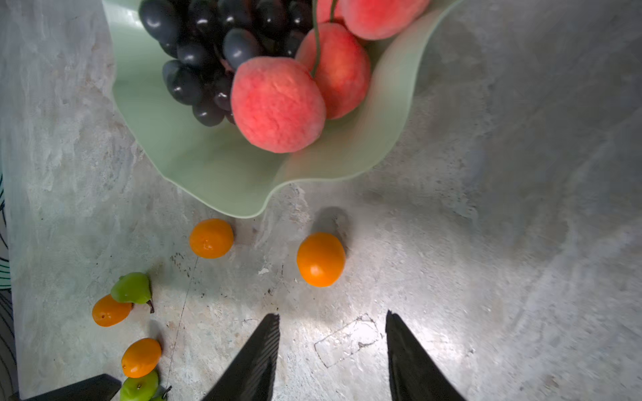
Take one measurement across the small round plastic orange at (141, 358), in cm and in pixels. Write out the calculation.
True size ~ 3.2 cm
Edges: (132, 344), (150, 371)
Size in pixels = sqrt((150 - 132)**2 + (371 - 344)**2) = 32 px
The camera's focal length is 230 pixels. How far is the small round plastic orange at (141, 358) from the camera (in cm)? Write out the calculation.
Depth = focal length * true size / size in pixels = 230 * 3.2 / 32 = 23.0 cm
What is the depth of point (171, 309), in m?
0.24
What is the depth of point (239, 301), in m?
0.20
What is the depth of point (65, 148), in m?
0.31
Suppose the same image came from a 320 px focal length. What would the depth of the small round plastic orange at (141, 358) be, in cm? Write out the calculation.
Depth = focal length * true size / size in pixels = 320 * 3.2 / 32 = 32.0 cm
